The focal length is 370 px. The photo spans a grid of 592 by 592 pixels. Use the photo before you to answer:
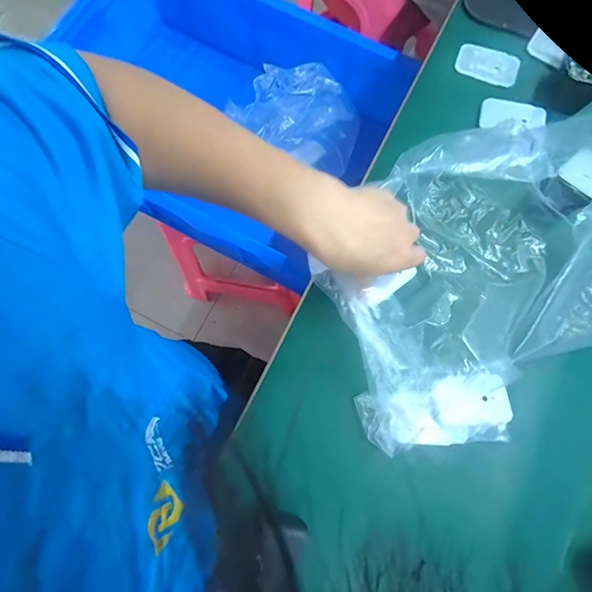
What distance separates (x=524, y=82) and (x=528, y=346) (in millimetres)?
301

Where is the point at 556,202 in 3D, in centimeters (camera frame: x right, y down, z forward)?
(25.2, -9.0, 35.6)

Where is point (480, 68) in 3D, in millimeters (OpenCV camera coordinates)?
(212, -261, 422)

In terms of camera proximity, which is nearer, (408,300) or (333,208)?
(333,208)

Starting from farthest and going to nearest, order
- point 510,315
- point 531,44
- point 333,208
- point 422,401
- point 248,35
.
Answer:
1. point 248,35
2. point 531,44
3. point 510,315
4. point 422,401
5. point 333,208

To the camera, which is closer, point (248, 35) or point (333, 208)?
point (333, 208)

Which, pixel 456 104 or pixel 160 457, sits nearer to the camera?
pixel 160 457

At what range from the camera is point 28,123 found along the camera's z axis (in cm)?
17.4

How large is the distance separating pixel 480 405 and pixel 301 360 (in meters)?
0.168

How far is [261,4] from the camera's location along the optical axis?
630 millimetres

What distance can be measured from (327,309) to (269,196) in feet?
0.488

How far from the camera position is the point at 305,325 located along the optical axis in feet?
1.171

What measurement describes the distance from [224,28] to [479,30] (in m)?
0.492

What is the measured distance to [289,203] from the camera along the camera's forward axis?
23.9 cm

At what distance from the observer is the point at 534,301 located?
0.355 meters

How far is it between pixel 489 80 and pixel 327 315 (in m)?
0.332

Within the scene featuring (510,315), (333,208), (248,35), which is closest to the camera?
(333,208)

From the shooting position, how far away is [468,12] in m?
0.439

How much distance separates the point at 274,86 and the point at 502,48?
0.279 m

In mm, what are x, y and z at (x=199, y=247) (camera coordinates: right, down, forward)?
(-267, -134, 1013)

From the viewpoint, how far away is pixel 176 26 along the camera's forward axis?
71.2 centimetres

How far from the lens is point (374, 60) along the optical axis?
602mm

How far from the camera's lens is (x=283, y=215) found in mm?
243
